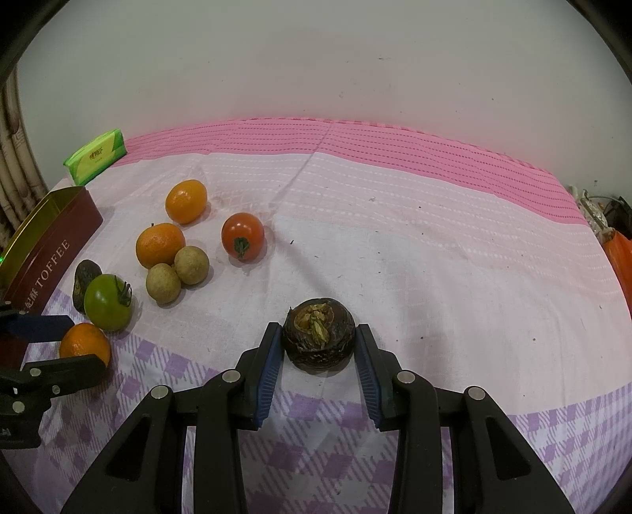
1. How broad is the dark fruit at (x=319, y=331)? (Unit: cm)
Somewhere near 3.5 cm.
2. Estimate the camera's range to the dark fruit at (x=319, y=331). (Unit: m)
Estimated at 0.105 m.
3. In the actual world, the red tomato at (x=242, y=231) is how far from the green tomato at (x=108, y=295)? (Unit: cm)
Estimated: 9.8 cm.
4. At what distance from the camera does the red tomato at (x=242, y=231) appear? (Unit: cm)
That's 14.5 cm.
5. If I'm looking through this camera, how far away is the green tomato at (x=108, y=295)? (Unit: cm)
That's 10.8 cm.
